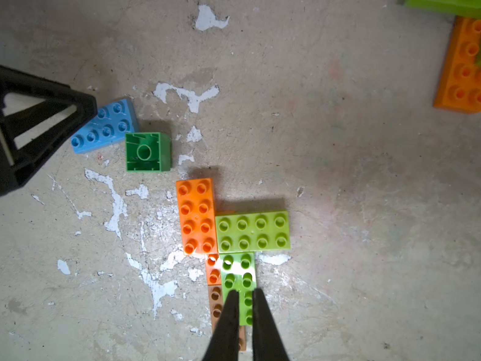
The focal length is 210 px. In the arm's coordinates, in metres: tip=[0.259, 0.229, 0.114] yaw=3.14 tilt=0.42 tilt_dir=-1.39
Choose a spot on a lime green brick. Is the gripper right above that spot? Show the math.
Lime green brick: at (253, 234)
Where the gripper would land: (252, 240)
Offset right in the image: about 0.000 m
Offset up in the image: about 0.005 m
Image right, in the arm's axes = (cos(yaw), sin(yaw)) = (cos(3.14), sin(3.14)) = (-1.000, 0.002)
Image up, in the arm's axes = (-sin(yaw), cos(yaw)) = (-0.002, -1.000)
Move = offset right * image right + offset up * image up = 0.000 * (-1.000, 0.002) + 0.005 * (-0.002, -1.000) = (0.000, -0.005) m
Target = tip + move = (0.259, 0.229) + (0.000, -0.005) = (0.259, 0.224) m
Distance to move = sqrt(0.000^2 + (-0.005)^2) = 0.005 m
Lined up (within 0.02 m)? 0.005 < 0.02, so yes
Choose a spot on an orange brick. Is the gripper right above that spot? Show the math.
Orange brick: at (196, 217)
Where the gripper would land: (252, 240)
Offset right in the image: about -0.050 m
Offset up in the image: about 0.018 m
Image right, in the arm's axes = (cos(yaw), sin(yaw)) = (cos(3.14), sin(3.14)) = (-1.000, 0.002)
Image up, in the arm's axes = (-sin(yaw), cos(yaw)) = (-0.002, -1.000)
Move = offset right * image right + offset up * image up = -0.050 * (-1.000, 0.002) + 0.018 * (-0.002, -1.000) = (0.050, -0.018) m
Target = tip + move = (0.259, 0.229) + (0.050, -0.018) = (0.309, 0.211) m
Distance to move = sqrt(0.050^2 + (-0.018)^2) = 0.053 m
Lined up (within 0.02 m)? 0.053 >= 0.02, so no
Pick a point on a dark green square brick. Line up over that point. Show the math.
Dark green square brick: at (148, 152)
Where the gripper would land: (252, 240)
Offset right in the image: about -0.095 m
Offset up in the image: about 0.071 m
Image right, in the arm's axes = (cos(yaw), sin(yaw)) = (cos(3.14), sin(3.14)) = (-1.000, 0.002)
Image up, in the arm's axes = (-sin(yaw), cos(yaw)) = (-0.002, -1.000)
Move = offset right * image right + offset up * image up = -0.095 * (-1.000, 0.002) + 0.071 * (-0.002, -1.000) = (0.095, -0.071) m
Target = tip + move = (0.259, 0.229) + (0.095, -0.071) = (0.354, 0.158) m
Distance to move = sqrt(0.095^2 + (-0.071)^2) = 0.119 m
Lined up to begin with (within 0.02 m)? 0.119 >= 0.02, so no
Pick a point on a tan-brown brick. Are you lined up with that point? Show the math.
Tan-brown brick: at (215, 303)
Where the gripper would land: (252, 240)
Offset right in the image: about -0.036 m
Offset up in the image: about -0.062 m
Image right, in the arm's axes = (cos(yaw), sin(yaw)) = (cos(3.14), sin(3.14)) = (-1.000, 0.002)
Image up, in the arm's axes = (-sin(yaw), cos(yaw)) = (-0.002, -1.000)
Move = offset right * image right + offset up * image up = -0.036 * (-1.000, 0.002) + (-0.062) * (-0.002, -1.000) = (0.036, 0.062) m
Target = tip + move = (0.259, 0.229) + (0.036, 0.062) = (0.295, 0.291) m
Distance to move = sqrt(0.036^2 + 0.062^2) = 0.072 m
Lined up (within 0.02 m)? 0.072 >= 0.02, so no
